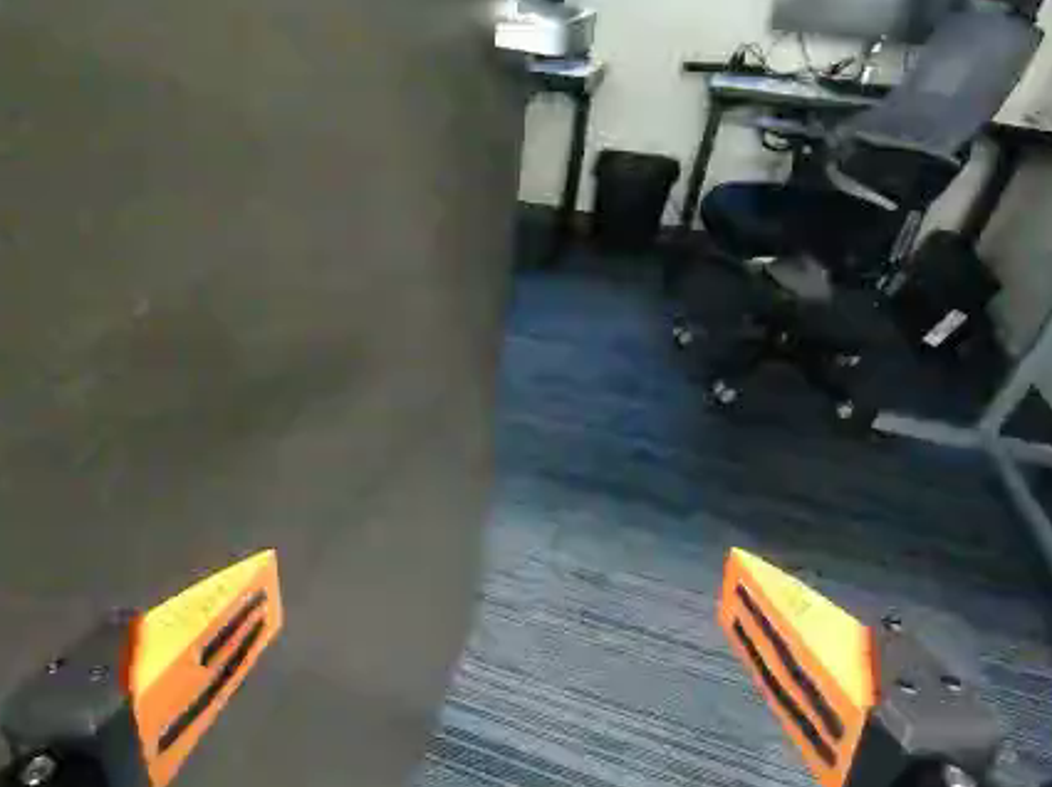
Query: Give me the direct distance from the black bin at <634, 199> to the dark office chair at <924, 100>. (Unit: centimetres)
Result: approx 120.7 centimetres
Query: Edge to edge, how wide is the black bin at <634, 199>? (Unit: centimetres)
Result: Close to 31.2 centimetres.
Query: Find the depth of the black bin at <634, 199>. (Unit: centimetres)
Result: The depth is 265.2 centimetres.
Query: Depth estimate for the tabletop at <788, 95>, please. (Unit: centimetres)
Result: Roughly 206.5 centimetres from the viewpoint.
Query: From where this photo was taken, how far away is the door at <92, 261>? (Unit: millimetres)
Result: Close to 189 millimetres.
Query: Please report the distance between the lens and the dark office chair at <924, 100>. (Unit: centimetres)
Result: The depth is 157.1 centimetres.
